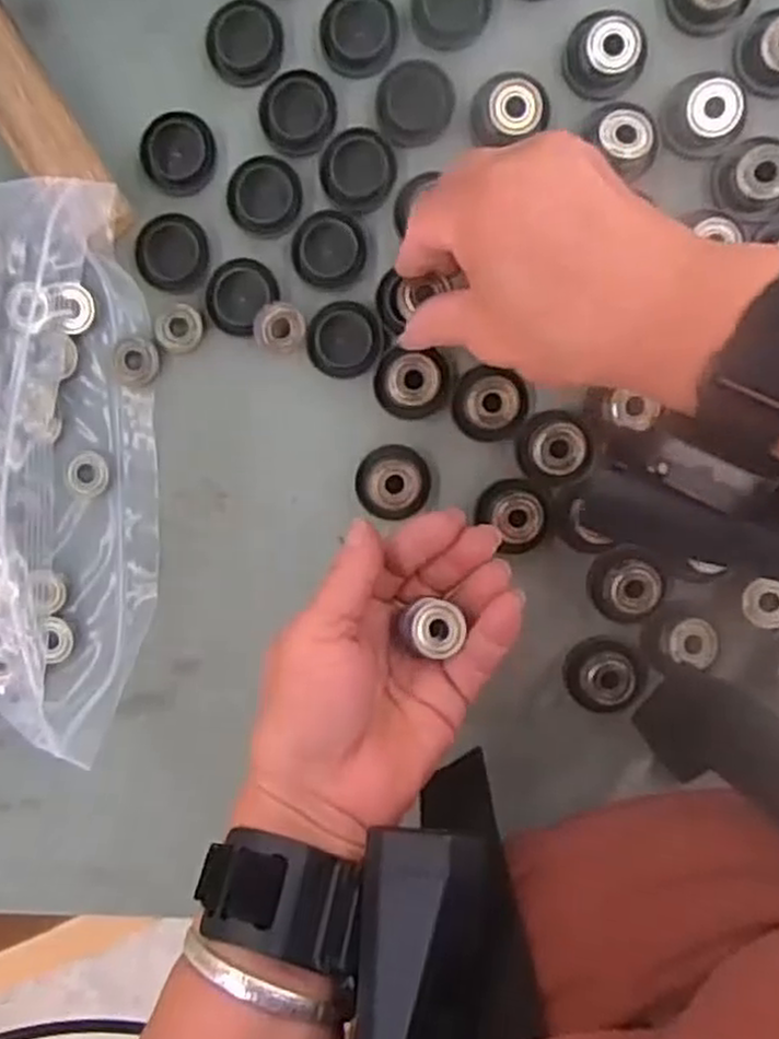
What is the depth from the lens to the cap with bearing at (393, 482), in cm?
34.9
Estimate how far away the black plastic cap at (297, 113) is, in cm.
33.9
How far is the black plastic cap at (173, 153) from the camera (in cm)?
34.5
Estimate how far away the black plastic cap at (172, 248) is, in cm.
34.8
